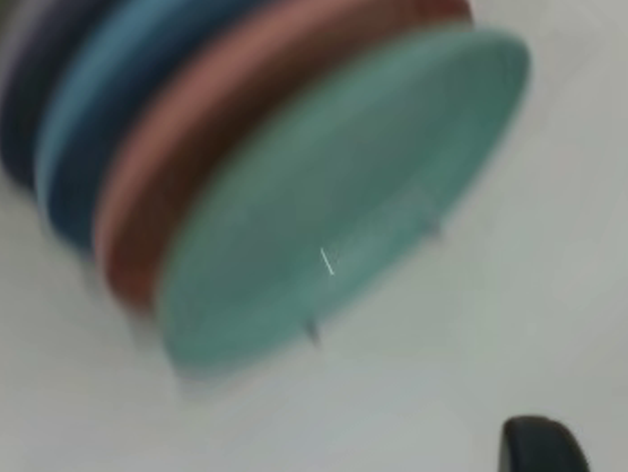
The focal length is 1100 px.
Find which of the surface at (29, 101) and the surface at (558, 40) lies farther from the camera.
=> The surface at (558, 40), I'd say.
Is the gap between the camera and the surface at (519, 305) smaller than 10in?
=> no
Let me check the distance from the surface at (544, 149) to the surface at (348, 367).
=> The distance is about 6.0in.
